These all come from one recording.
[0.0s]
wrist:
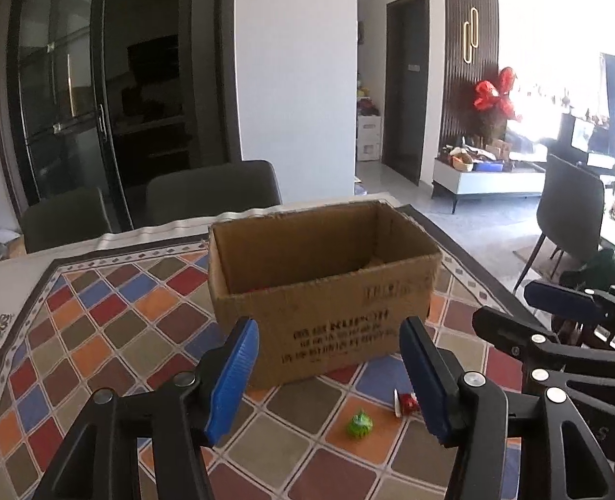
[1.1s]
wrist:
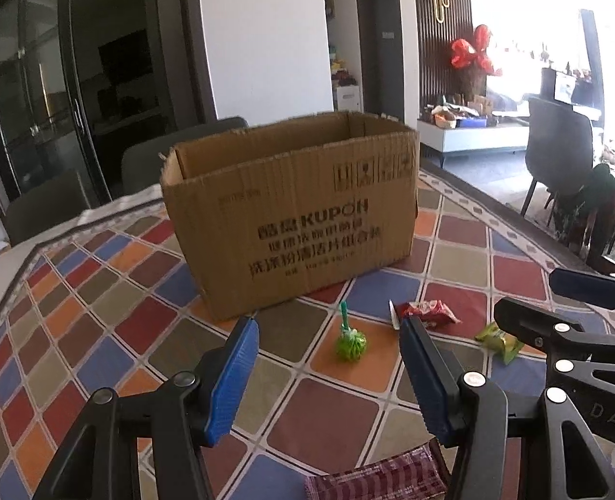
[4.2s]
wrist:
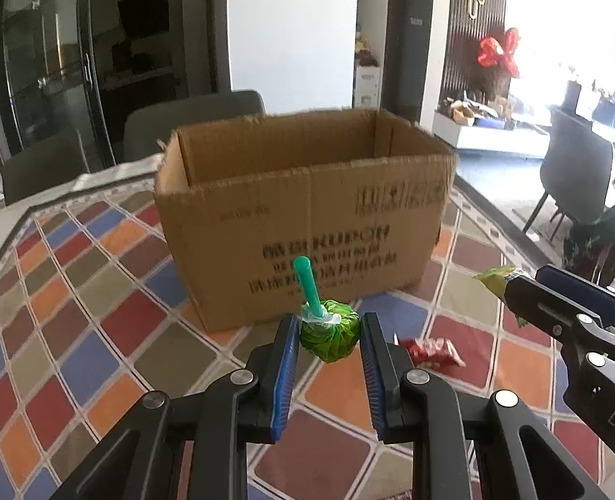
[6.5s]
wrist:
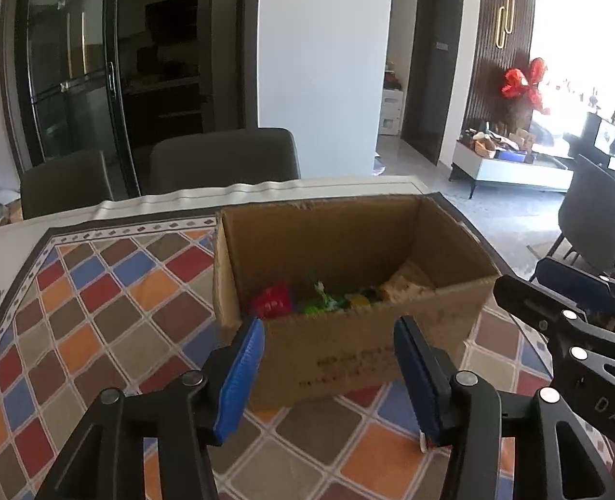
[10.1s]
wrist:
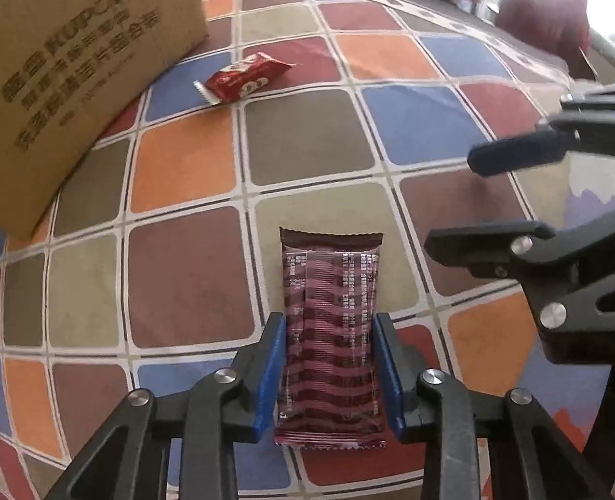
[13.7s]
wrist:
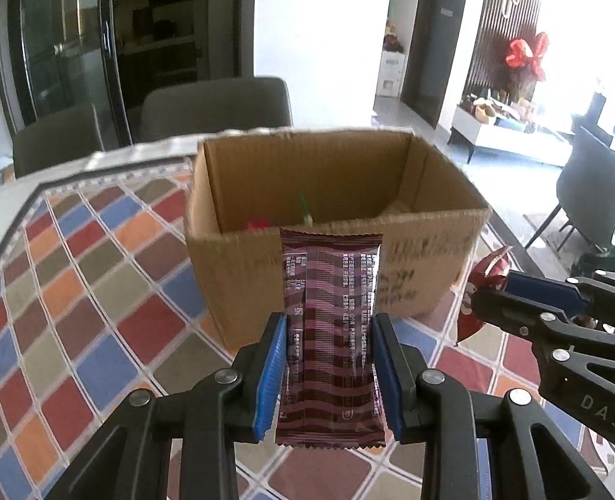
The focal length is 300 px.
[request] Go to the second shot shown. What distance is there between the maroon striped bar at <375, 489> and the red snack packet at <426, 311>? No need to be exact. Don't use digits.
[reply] sixteen centimetres
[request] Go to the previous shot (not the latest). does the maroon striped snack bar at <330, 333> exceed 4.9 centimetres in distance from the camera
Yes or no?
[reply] yes
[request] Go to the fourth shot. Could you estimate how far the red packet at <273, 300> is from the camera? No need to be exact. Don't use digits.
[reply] thirty-two centimetres
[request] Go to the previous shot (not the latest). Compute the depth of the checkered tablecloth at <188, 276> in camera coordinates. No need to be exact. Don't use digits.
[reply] fourteen centimetres
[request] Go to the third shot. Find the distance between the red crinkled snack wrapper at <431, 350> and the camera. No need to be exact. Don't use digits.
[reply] twenty-two centimetres
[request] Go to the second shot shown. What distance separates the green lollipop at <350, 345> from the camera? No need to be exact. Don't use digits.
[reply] twenty-two centimetres
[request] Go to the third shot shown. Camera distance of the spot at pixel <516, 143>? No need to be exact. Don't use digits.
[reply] two hundred eleven centimetres
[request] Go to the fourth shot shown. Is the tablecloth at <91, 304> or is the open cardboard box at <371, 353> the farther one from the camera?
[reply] the tablecloth
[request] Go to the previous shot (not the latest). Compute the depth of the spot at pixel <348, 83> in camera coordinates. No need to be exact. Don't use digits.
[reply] seventeen centimetres
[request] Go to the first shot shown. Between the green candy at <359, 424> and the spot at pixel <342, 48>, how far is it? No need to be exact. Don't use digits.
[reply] one hundred fifty centimetres
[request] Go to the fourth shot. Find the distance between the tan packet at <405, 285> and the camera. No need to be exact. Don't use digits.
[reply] thirty-four centimetres
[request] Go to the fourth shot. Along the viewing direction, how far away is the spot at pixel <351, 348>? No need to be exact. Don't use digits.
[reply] twenty-two centimetres
